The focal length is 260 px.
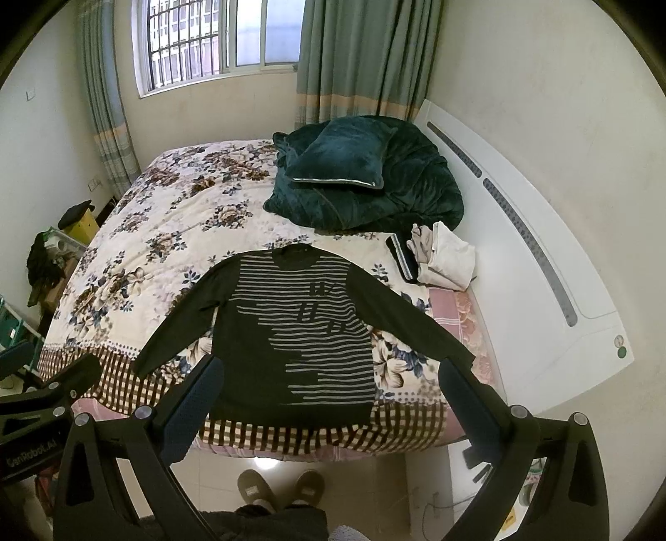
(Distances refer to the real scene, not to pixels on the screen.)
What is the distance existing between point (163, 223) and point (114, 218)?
0.21 metres

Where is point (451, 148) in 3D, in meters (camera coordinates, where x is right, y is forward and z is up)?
(0.210, 0.375, 0.240)

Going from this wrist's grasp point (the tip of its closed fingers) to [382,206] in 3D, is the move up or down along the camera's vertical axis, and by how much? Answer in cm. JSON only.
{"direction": "up", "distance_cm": 16.4}

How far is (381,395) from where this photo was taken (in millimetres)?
313

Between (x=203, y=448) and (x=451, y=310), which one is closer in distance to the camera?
(x=203, y=448)

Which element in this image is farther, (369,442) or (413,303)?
(413,303)

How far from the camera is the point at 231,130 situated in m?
0.63

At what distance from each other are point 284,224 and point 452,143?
0.34 metres

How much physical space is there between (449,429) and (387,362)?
13.5 cm

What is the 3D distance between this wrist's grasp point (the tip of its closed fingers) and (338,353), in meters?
0.22

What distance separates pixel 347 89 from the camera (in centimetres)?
48.2

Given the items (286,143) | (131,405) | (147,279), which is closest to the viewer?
(131,405)

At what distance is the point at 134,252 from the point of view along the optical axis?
1.434 ft

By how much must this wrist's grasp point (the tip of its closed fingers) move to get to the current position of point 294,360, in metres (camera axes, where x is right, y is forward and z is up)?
(-0.049, 0.206, -0.063)

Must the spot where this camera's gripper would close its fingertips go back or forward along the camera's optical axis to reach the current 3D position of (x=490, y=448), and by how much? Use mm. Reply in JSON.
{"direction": "back", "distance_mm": 70}

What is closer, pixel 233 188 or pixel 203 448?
pixel 203 448

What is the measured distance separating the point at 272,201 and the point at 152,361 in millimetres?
356

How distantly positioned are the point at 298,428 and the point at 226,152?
0.65 meters

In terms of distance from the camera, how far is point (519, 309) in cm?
26.9

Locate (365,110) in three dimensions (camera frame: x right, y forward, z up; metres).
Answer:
(0.082, 0.514, 0.416)

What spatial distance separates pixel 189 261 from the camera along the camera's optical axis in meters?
0.42

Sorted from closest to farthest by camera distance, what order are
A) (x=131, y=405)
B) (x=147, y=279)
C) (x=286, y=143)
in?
1. (x=131, y=405)
2. (x=147, y=279)
3. (x=286, y=143)

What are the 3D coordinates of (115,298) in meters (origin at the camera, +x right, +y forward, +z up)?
(-0.427, 0.385, -0.025)

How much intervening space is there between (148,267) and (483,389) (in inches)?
21.09

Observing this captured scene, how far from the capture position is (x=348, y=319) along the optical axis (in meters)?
0.37

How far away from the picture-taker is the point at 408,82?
1.370 ft

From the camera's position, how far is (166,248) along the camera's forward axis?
1.434 feet
